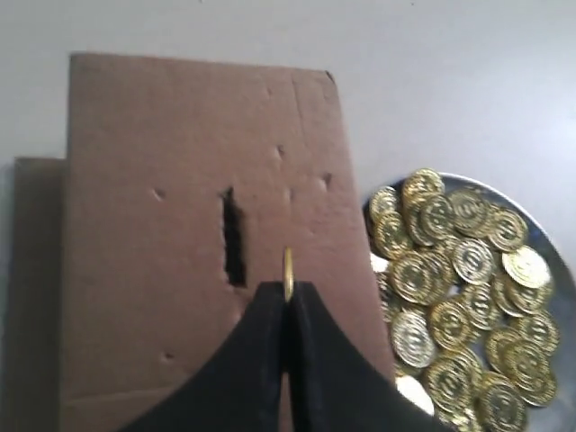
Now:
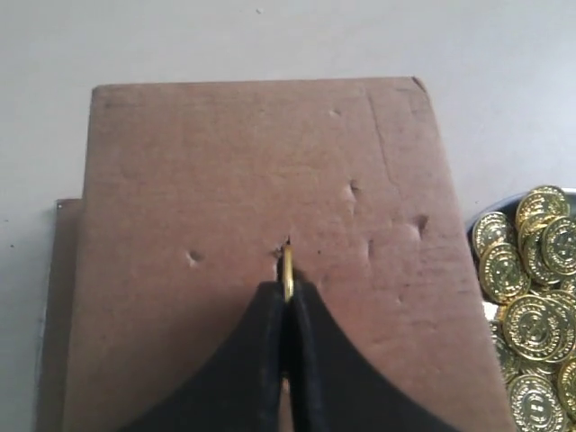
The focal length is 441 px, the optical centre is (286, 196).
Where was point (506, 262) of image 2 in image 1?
[394, 226]
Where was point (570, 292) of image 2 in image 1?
[441, 252]
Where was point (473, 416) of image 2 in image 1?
[356, 307]
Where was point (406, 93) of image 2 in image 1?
[320, 82]
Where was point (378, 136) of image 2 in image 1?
[300, 114]
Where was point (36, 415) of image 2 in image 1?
out of view
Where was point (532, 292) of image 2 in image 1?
[413, 251]
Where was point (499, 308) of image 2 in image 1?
[388, 262]
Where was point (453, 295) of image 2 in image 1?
[347, 228]
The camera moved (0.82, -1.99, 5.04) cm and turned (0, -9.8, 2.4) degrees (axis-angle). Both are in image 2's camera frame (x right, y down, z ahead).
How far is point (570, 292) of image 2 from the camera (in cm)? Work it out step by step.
Same point in image 1: (441, 252)
Lens distortion: small
Corrected for the turn = (441, 252) rotated by (0, 9.8, -2.4) degrees = (535, 248)
Parallax in y = 248 - 292 = -44 px
Pixels from centre = 248 - 196 = 52 px
Depth = (focal length × move down - pixels from centre × move ahead) / parallax = (441 × (-1.99) - 52 × 5.04) / (-44) = (-877.59 - 262.08) / (-44) = -1139.67 / (-44) = 25.9 cm
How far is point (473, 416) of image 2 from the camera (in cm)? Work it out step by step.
Same point in image 1: (356, 307)
Lens distortion: small
Corrected for the turn = (356, 307) rotated by (0, 9.8, -2.4) degrees = (441, 307)
Parallax in y = 307 - 416 = -109 px
Pixels from centre = 307 - 196 = 111 px
Depth = (focal length × move down - pixels from centre × move ahead) / parallax = (441 × (-1.99) - 111 × 5.04) / (-109) = (-877.59 - 559.44) / (-109) = -1437.03 / (-109) = 13.2 cm
